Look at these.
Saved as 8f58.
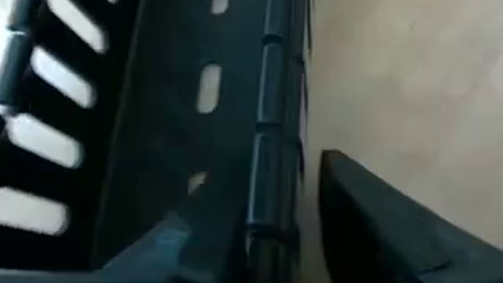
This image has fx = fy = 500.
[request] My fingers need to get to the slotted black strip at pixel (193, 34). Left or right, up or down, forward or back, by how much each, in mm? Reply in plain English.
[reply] 24 mm left, 21 mm up and 38 mm forward to reach the slotted black strip at pixel (193, 34).
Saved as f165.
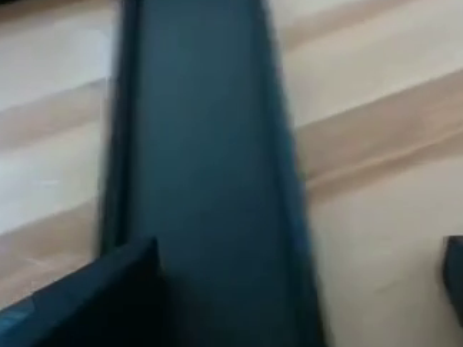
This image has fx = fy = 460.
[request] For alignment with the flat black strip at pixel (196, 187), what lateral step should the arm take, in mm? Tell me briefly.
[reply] 29 mm left, roughly.
